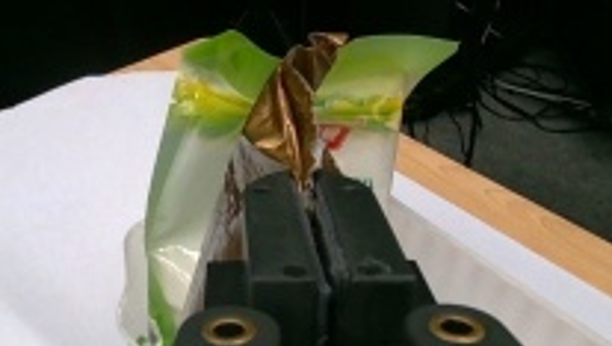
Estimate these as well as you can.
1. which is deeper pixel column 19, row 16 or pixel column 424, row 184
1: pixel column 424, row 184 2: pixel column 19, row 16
2: pixel column 19, row 16
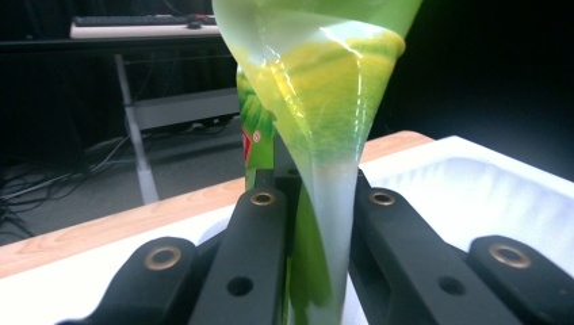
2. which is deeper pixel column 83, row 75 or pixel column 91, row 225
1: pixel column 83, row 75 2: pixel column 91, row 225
1: pixel column 83, row 75
